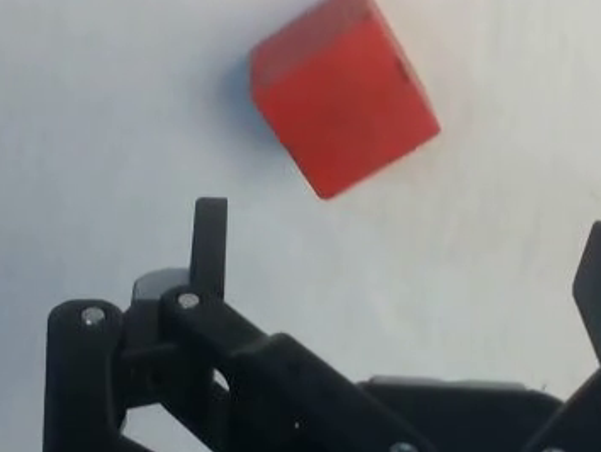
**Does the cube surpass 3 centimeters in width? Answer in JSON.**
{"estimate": true}

